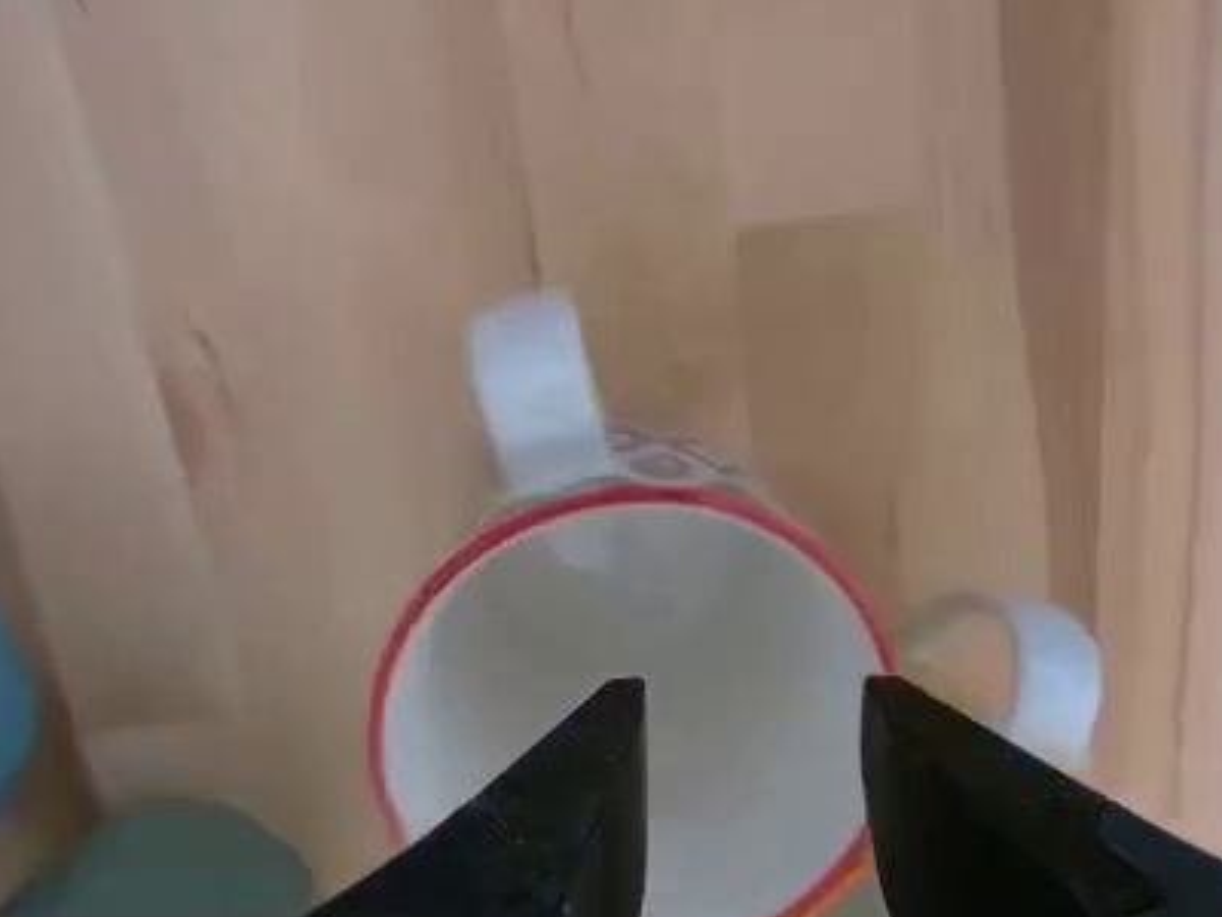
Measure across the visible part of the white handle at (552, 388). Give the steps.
Real size: about 1.8 cm
Opposite edges: (482, 408), (591, 378)
Apparent size = sqrt((591 - 482)^2 + (408 - 378)^2) = 113 px
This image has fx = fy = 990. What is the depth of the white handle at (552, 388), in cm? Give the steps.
Distance from the camera = focal length * real size / apparent size = 990 * 1.8 / 113 = 15.8 cm
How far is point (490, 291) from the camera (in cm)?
23.6
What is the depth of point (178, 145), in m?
0.218
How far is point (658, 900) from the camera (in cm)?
17.2
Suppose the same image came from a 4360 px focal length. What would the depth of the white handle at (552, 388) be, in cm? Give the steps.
Distance from the camera = focal length * real size / apparent size = 4360 * 1.8 / 113 = 69.5 cm
